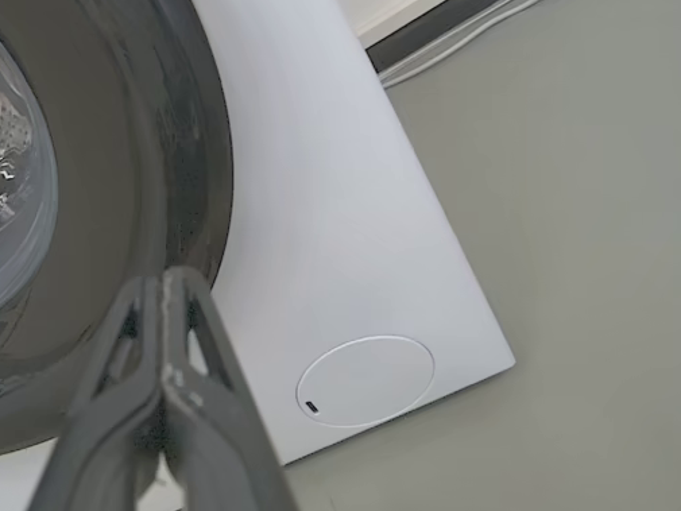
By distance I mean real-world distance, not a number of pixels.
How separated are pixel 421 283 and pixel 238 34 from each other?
0.225 m

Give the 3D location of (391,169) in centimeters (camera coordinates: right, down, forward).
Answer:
(2.9, -5.3, 42.4)

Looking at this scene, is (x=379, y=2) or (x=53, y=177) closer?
(x=53, y=177)

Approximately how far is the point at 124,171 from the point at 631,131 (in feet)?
1.923

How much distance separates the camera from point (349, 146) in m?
0.405

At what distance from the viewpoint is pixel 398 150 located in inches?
16.42

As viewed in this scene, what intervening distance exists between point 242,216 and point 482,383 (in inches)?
12.39

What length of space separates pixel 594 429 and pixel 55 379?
0.404 meters

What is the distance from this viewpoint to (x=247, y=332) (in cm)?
47.4

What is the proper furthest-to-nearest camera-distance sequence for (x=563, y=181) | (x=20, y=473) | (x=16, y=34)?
(x=563, y=181) → (x=20, y=473) → (x=16, y=34)

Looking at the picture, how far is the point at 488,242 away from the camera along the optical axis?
742 millimetres

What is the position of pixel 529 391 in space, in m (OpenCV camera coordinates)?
(0.149, 0.112, 0.615)

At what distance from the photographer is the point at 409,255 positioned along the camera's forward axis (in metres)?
0.471

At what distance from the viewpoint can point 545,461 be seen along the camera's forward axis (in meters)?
0.571

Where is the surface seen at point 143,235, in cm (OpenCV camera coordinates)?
(-11.1, -1.2, 37.0)

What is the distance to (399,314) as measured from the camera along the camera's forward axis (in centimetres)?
50.4

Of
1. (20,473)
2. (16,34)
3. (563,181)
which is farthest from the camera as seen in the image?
(563,181)

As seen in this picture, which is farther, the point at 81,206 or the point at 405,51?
the point at 405,51

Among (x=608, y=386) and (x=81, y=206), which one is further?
(x=608, y=386)

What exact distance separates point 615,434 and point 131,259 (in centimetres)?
38.9

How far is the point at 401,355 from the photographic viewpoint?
534mm

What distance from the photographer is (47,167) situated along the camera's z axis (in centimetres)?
35.9

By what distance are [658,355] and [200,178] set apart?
0.411 metres
